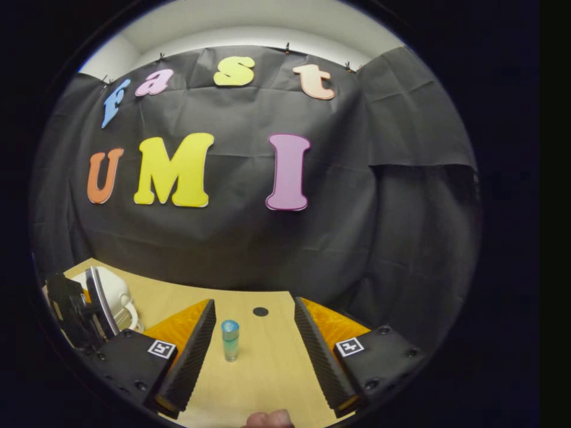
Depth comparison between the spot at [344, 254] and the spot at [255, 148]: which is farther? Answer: spot at [344, 254]
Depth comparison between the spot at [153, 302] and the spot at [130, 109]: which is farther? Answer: spot at [130, 109]
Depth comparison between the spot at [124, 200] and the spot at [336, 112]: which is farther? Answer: spot at [336, 112]
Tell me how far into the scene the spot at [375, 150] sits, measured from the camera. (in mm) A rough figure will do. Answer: 871
